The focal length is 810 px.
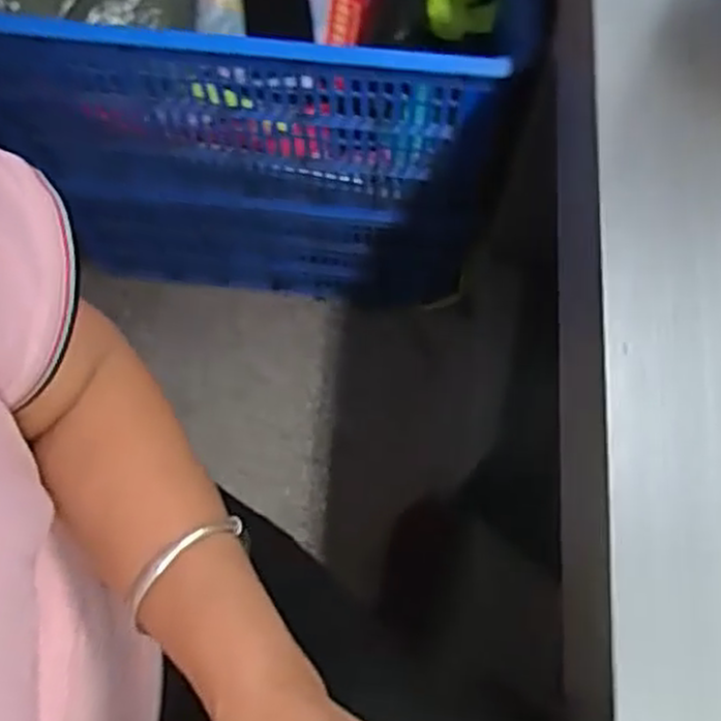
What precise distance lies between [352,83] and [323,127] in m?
0.095

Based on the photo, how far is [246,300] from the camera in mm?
1208

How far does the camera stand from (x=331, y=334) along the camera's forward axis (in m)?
1.266

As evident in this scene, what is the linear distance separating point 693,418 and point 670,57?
268mm

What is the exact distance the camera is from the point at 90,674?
0.417 metres

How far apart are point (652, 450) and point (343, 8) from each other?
2.096ft

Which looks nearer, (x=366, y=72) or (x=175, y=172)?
(x=366, y=72)

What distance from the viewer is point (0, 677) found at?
0.317 metres

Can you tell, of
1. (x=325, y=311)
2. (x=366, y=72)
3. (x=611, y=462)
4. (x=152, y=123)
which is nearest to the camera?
(x=611, y=462)

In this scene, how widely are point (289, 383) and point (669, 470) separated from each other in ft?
2.211

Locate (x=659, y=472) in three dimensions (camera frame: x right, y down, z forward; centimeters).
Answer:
(23.5, 8.7, 62.5)

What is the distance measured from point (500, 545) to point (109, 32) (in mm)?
695

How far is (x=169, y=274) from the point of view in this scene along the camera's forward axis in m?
1.198

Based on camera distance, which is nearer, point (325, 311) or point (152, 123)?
point (152, 123)

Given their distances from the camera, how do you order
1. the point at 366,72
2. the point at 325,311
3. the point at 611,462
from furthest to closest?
the point at 325,311
the point at 366,72
the point at 611,462

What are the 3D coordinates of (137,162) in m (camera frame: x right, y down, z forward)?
(-0.257, -0.229, 0.938)

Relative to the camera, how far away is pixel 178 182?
0.962 m

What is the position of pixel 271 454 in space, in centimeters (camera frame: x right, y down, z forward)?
(-12.4, 13.3, 115.9)

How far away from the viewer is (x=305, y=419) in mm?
1195

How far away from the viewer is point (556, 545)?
0.927 m

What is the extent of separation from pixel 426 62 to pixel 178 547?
504 mm

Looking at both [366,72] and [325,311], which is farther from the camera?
[325,311]

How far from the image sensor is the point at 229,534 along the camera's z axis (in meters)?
0.368
